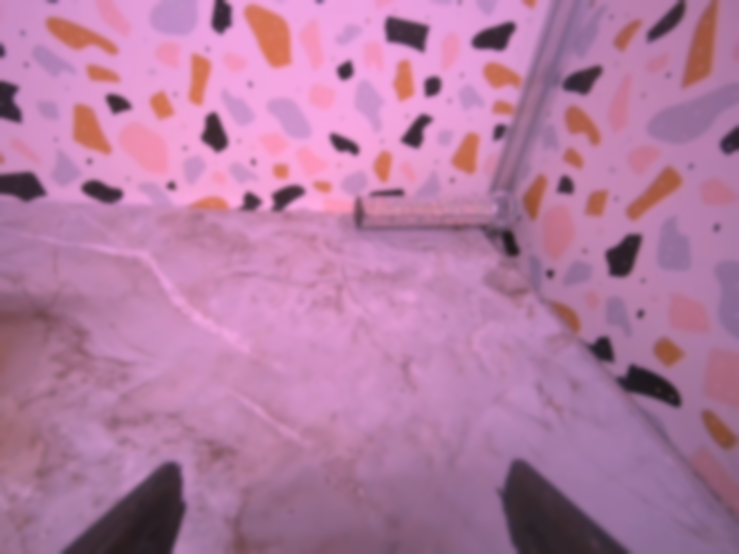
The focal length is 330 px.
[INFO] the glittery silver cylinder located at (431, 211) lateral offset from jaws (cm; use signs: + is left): -11.6
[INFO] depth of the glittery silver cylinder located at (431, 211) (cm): 42.0
